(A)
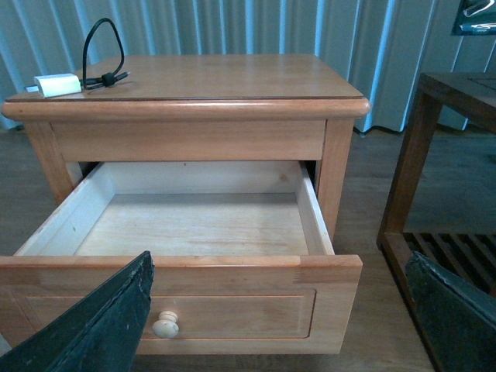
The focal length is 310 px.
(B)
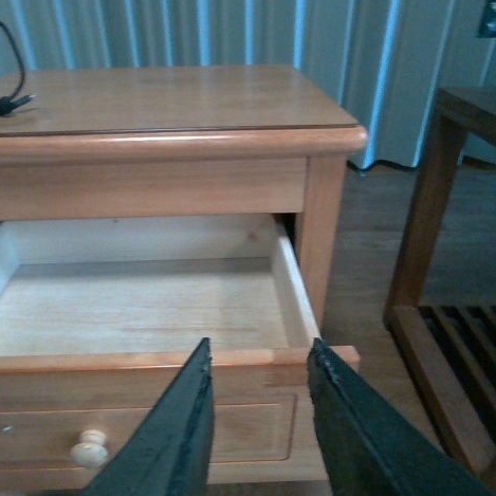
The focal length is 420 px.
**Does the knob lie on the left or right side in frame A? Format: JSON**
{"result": "left"}

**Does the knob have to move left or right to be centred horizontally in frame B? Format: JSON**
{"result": "right"}

